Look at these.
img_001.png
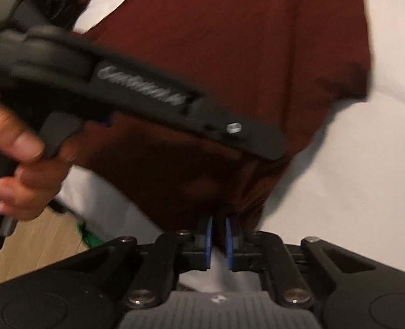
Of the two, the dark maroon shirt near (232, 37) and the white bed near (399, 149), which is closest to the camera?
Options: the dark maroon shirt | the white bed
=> the white bed
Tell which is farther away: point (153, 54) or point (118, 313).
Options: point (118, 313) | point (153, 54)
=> point (153, 54)
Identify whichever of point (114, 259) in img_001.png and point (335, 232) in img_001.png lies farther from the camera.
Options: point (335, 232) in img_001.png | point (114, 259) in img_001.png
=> point (335, 232) in img_001.png
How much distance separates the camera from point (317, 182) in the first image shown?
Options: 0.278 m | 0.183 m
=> 0.183 m
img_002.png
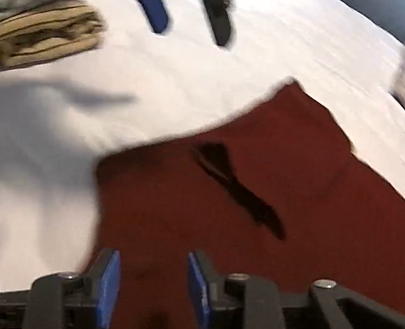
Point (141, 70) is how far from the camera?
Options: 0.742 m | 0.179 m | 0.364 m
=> 0.364 m
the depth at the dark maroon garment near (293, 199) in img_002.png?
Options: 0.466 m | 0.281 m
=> 0.281 m
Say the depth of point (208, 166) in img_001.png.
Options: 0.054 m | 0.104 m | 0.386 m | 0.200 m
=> 0.200 m
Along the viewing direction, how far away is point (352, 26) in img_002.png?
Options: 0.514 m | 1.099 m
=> 1.099 m
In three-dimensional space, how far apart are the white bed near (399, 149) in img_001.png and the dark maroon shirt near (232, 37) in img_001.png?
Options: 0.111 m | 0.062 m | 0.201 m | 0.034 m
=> 0.201 m
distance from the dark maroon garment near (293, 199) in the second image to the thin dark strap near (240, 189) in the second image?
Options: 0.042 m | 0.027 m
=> 0.042 m
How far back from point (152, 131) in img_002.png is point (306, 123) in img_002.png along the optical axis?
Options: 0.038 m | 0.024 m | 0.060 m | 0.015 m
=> 0.060 m
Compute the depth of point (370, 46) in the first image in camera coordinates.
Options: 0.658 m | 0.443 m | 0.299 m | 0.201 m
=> 0.201 m
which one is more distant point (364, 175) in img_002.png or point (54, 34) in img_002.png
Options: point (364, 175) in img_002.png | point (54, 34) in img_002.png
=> point (364, 175) in img_002.png
